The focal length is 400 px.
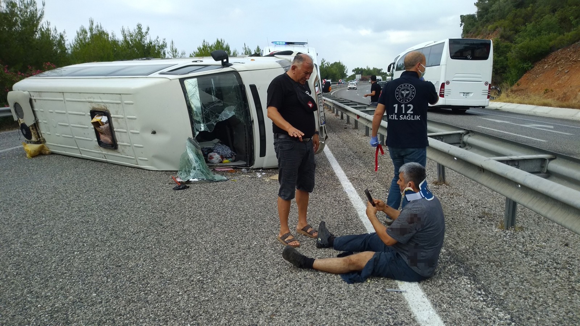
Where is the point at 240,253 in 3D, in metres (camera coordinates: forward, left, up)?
(3.82, 0.48, -0.87)

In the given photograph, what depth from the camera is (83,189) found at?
611cm

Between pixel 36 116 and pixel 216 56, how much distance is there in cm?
444

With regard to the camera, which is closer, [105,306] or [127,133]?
[105,306]

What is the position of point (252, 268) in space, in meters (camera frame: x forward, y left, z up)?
(3.51, 0.33, -0.93)

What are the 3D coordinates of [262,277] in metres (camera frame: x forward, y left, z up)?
(3.36, 0.23, -0.96)

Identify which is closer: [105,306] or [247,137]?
[105,306]

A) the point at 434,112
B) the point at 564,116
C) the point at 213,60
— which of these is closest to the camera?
the point at 213,60

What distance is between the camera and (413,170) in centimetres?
317

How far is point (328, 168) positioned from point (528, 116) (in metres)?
14.0

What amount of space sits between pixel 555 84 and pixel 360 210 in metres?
29.2

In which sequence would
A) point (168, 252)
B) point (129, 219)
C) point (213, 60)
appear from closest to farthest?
point (168, 252) < point (129, 219) < point (213, 60)

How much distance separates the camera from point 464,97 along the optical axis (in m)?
18.0

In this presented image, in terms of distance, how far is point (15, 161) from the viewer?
8.32m

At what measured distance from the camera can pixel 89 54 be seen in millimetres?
24672

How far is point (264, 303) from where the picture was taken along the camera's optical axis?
2.96 metres

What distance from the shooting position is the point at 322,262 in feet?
11.1

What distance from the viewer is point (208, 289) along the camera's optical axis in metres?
3.17

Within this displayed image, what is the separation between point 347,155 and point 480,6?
63568 mm

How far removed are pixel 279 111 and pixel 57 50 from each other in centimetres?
2091

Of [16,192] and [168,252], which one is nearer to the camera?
[168,252]

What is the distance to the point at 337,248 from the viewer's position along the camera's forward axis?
3.72 m

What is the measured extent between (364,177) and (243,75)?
259cm
